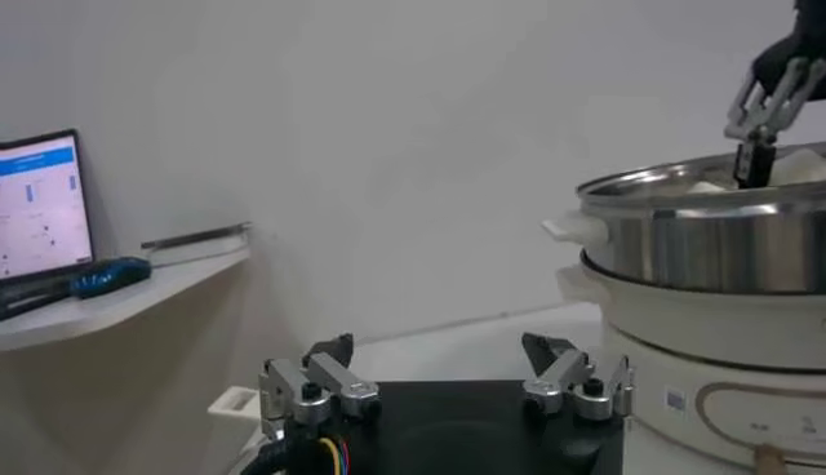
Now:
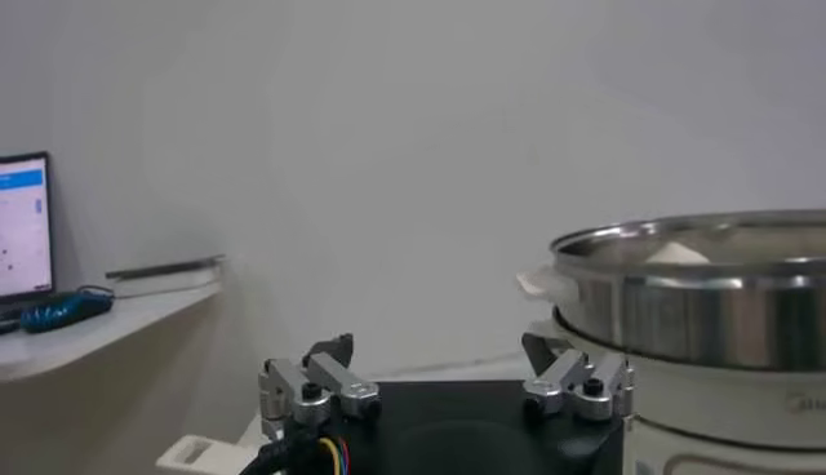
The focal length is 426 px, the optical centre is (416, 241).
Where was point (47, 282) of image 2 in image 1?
[87, 254]
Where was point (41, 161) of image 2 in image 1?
[70, 139]
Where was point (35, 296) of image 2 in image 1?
[78, 268]
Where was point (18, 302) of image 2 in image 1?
[62, 275]
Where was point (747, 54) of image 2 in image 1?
out of view
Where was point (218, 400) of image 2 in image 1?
[255, 361]
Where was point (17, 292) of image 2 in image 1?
[60, 265]
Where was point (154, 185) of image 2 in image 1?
[178, 156]
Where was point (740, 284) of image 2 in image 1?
[774, 209]
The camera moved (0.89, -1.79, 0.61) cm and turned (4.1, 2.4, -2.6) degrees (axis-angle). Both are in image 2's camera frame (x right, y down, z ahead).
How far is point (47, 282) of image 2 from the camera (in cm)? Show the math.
Match in image 1: (87, 254)
Lens distortion: small
Corrected for the turn = (87, 254) rotated by (-4.1, -2.4, 2.6) degrees = (55, 270)
Parallax in y = 270 − 282 = -12 px
Pixels from centre = 270 − 241 = 29 px
Depth = (focal length × move down − pixels from centre × move ahead) ÷ parallax = (426 × (-1.79) − 29 × 0.61) ÷ (-12) = (-762.54 − 17.69) ÷ (-12) = -780.23 ÷ (-12) = 65.0 cm
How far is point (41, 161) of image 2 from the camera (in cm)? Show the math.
Match in image 1: (70, 139)
Lens distortion: small
Corrected for the turn = (70, 139) rotated by (-4.1, -2.4, 2.6) degrees = (50, 152)
Parallax in x = 50 − 41 = 9 px, too small to triangulate
Estimated depth ≈ 66.3 cm
